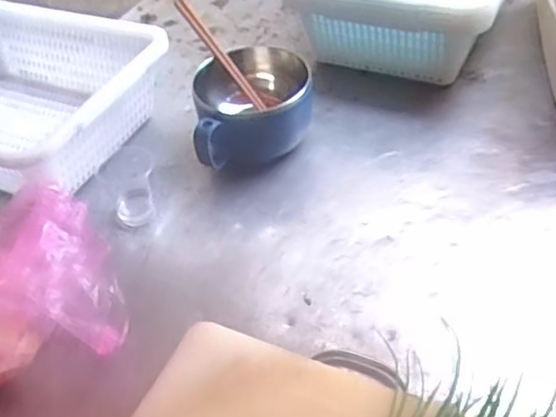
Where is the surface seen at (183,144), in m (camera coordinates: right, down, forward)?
(-0.129, -0.088, 0.858)

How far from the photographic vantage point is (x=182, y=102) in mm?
934

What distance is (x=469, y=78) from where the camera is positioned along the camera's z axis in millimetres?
935

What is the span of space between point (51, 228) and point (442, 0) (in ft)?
1.781

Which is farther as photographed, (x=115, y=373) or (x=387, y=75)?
(x=387, y=75)

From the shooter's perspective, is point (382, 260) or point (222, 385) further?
point (382, 260)

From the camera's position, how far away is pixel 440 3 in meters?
0.798

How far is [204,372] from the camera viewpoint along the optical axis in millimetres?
573

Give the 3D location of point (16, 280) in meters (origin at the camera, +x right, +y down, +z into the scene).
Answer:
(-0.248, 0.068, 0.591)

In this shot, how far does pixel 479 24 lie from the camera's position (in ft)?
2.696

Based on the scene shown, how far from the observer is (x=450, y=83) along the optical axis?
920mm

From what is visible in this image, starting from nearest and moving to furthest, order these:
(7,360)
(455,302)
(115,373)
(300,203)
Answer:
(7,360)
(115,373)
(455,302)
(300,203)

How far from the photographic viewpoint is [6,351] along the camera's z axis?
55.4 centimetres

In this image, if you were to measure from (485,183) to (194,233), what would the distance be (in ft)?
1.147

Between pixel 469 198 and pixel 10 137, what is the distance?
25.16 inches

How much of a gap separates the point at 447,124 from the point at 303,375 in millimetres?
432

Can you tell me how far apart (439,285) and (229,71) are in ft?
1.234

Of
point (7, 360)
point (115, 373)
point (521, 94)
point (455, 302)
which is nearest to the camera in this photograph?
point (7, 360)

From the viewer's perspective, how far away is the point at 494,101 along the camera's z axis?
869mm

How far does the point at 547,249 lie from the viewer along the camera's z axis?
27.24 inches

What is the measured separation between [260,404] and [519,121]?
0.519 metres

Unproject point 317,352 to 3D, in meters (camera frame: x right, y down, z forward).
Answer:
(0.037, 0.136, 0.594)

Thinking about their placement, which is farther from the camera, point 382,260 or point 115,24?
point 115,24
